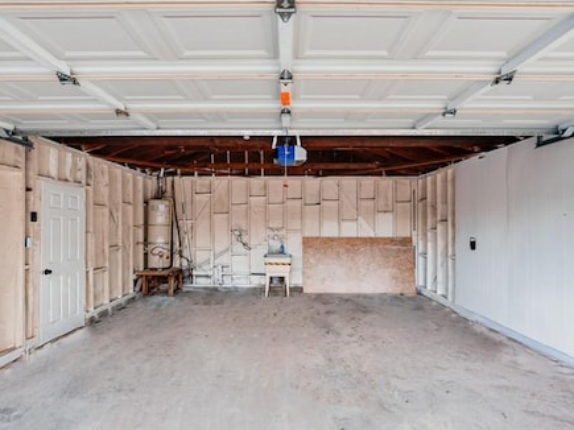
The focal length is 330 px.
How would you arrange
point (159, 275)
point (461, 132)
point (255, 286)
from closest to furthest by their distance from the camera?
point (461, 132) < point (159, 275) < point (255, 286)

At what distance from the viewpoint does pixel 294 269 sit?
7.62 meters

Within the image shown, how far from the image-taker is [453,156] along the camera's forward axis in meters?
5.43

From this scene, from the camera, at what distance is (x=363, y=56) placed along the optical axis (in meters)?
2.07

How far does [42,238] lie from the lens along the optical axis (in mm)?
3883

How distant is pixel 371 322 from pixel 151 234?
4664mm

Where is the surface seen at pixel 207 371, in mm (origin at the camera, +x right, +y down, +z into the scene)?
(-795, 1575, 3128)

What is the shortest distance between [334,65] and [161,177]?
5.95m

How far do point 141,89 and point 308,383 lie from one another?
286 cm

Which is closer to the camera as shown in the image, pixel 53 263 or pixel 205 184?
pixel 53 263

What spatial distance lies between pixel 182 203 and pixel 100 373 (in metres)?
4.92

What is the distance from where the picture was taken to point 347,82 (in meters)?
2.40

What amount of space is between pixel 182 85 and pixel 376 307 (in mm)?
4782

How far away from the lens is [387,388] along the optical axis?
112 inches

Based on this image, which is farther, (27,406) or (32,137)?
(32,137)

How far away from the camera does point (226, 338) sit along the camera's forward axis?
4.10 meters

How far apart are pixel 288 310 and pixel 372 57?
14.3 ft

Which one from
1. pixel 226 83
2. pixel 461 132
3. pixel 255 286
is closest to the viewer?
pixel 226 83

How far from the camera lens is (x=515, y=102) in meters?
2.85

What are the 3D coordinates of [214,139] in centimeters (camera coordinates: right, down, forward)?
(-96, -97, 433)

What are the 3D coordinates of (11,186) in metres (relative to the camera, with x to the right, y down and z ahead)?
(-3.07, -0.30, 3.59)

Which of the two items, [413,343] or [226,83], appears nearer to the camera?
[226,83]

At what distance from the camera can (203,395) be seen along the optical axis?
2.67 m
